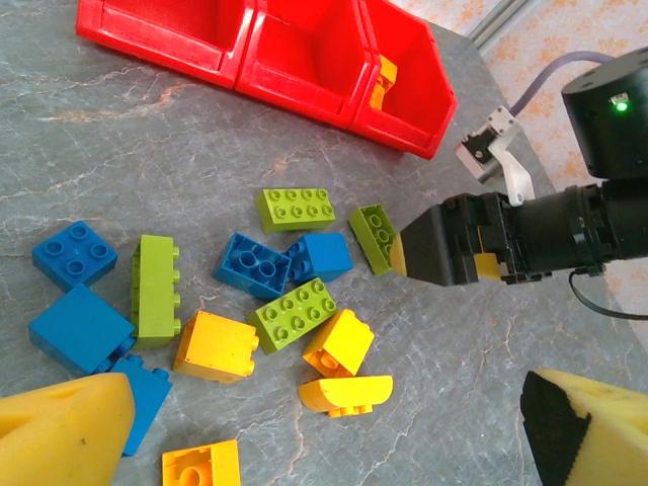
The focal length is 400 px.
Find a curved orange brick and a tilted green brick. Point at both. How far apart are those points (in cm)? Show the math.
Curved orange brick: pixel (346, 393), depth ~ 26.9 cm
Tilted green brick: pixel (373, 238), depth ~ 36.3 cm
Difference across the image ~ 11.1 cm
Depth difference = 36.3 - 26.9 = 9.4 cm
Total distance = sqrt(difference across the image**2 + depth difference**2) = sqrt(11.1**2 + 9.4**2) = 14.5 cm
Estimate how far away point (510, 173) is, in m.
0.298
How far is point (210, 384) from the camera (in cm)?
25.7
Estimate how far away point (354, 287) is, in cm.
35.6
